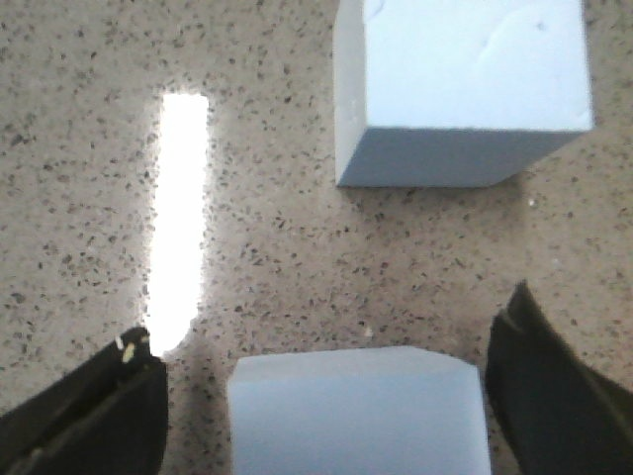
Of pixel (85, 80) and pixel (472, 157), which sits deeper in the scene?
pixel (85, 80)
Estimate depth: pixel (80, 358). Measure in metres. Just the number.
0.161
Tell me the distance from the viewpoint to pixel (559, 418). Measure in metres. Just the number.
0.085
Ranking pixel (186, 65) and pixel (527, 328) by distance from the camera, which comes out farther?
pixel (186, 65)
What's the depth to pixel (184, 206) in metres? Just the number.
0.171
